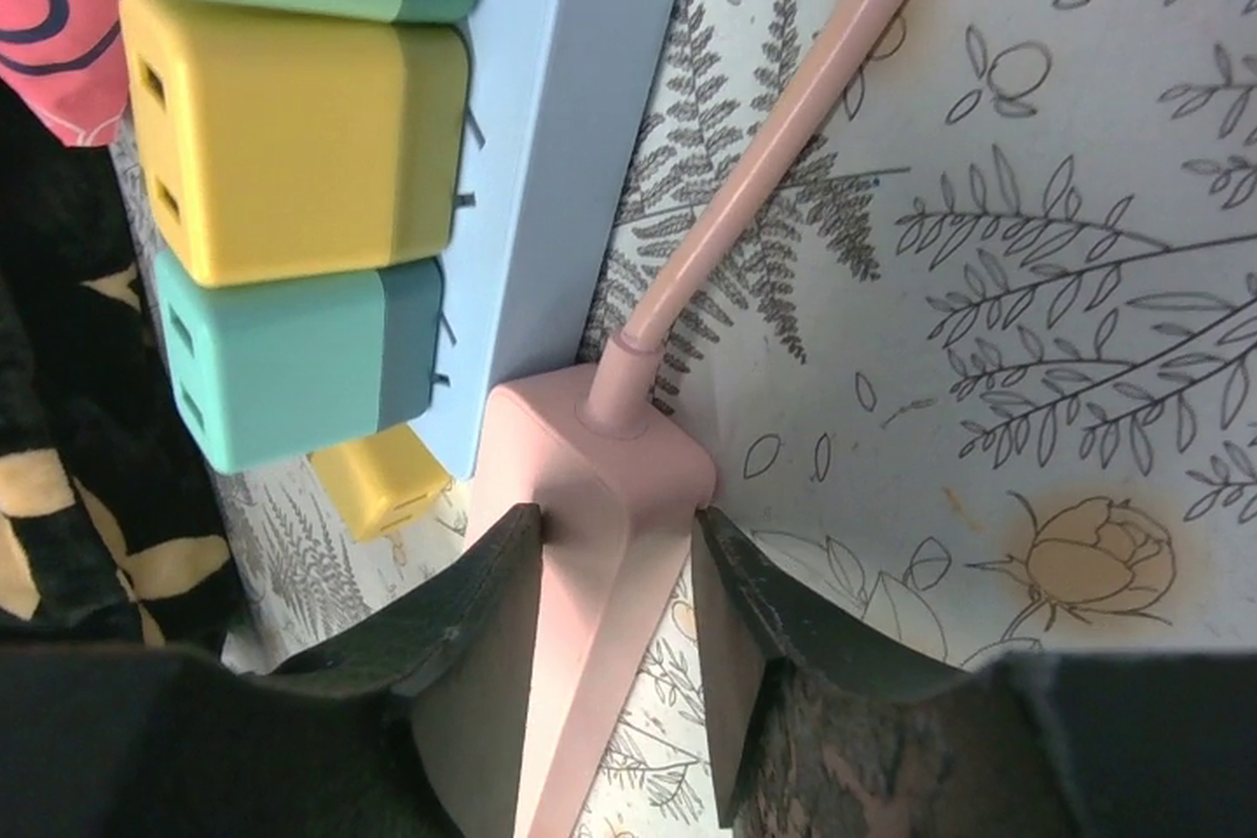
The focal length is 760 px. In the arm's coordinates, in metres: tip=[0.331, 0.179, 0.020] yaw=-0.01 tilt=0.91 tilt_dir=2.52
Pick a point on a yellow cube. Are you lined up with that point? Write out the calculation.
Yellow cube: pixel (297, 109)
Where the gripper would land if lowered straight down: (617, 520)
Gap right in the picture ≈ -0.027 m
Gap up in the picture ≈ 0.076 m
Picture right, in the arm's axes = (cos(yaw), sin(yaw)) = (cos(-0.01), sin(-0.01)) = (1.000, -0.010)
Picture up, in the arm's axes = (-sin(yaw), cos(yaw)) = (0.010, 1.000)
Move = gap right * picture right + gap up * picture up = -0.027 * (1.000, -0.010) + 0.076 * (0.010, 1.000) = (-0.026, 0.076) m
Target = tip + move = (0.331, 0.179) + (-0.026, 0.076) = (0.305, 0.255) m
Distance to move = sqrt((-0.026)^2 + 0.076^2) = 0.080 m
Lined up (within 0.02 m)? 0.080 >= 0.02, so no
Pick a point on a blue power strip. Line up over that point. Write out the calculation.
Blue power strip: pixel (566, 53)
Where the gripper would land if lowered straight down: (617, 520)
Gap right in the picture ≈ -0.007 m
Gap up in the picture ≈ 0.083 m
Picture right, in the arm's axes = (cos(yaw), sin(yaw)) = (cos(-0.01), sin(-0.01)) = (1.000, -0.010)
Picture up, in the arm's axes = (-sin(yaw), cos(yaw)) = (0.010, 1.000)
Move = gap right * picture right + gap up * picture up = -0.007 * (1.000, -0.010) + 0.083 * (0.010, 1.000) = (-0.006, 0.083) m
Target = tip + move = (0.331, 0.179) + (-0.006, 0.083) = (0.325, 0.262) m
Distance to move = sqrt((-0.006)^2 + 0.083^2) = 0.083 m
Lined up before moving (within 0.02 m)? 0.083 >= 0.02, so no
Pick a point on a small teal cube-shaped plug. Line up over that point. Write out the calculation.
Small teal cube-shaped plug: pixel (297, 353)
Where the gripper would land if lowered straight down: (617, 520)
Gap right in the picture ≈ -0.043 m
Gap up in the picture ≈ 0.034 m
Picture right, in the arm's axes = (cos(yaw), sin(yaw)) = (cos(-0.01), sin(-0.01)) = (1.000, -0.010)
Picture up, in the arm's axes = (-sin(yaw), cos(yaw)) = (0.010, 1.000)
Move = gap right * picture right + gap up * picture up = -0.043 * (1.000, -0.010) + 0.034 * (0.010, 1.000) = (-0.043, 0.034) m
Target = tip + move = (0.331, 0.179) + (-0.043, 0.034) = (0.288, 0.213) m
Distance to move = sqrt((-0.043)^2 + 0.034^2) = 0.055 m
Lined up before moving (within 0.02 m)? 0.055 >= 0.02, so no
